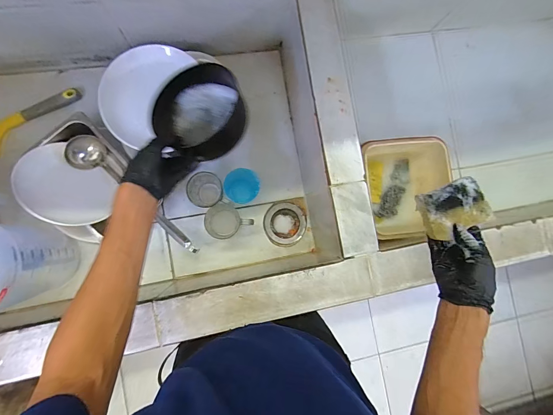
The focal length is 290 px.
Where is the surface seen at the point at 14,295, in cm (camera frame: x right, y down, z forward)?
(-43.3, 14.6, 48.7)

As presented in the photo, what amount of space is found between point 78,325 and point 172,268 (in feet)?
1.31

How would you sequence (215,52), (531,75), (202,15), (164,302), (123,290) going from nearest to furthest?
1. (123,290)
2. (164,302)
3. (202,15)
4. (215,52)
5. (531,75)

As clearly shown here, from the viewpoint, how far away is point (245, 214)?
2.469 feet

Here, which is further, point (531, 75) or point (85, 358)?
point (531, 75)

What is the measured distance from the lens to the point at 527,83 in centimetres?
121.9

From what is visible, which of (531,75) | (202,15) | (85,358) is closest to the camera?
(85,358)

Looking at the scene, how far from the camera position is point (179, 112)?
0.56 metres

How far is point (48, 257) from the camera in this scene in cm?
55.8

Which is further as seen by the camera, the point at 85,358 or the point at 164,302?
the point at 164,302

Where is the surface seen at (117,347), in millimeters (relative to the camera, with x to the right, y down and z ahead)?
(-195, 172, 359)

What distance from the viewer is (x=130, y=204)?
0.40 m

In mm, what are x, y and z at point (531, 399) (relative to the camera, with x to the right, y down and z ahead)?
(1422, 1070, 1643)

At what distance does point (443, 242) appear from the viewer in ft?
1.53

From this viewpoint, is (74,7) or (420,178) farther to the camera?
(420,178)

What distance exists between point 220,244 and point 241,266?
79mm

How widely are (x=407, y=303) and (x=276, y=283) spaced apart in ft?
4.08

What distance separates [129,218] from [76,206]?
36.9 centimetres

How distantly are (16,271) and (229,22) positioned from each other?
0.67 metres

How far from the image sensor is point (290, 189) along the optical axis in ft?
2.56

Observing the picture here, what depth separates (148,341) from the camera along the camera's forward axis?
0.51m

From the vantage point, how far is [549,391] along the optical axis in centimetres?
162.9

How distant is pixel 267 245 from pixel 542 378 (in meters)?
1.96
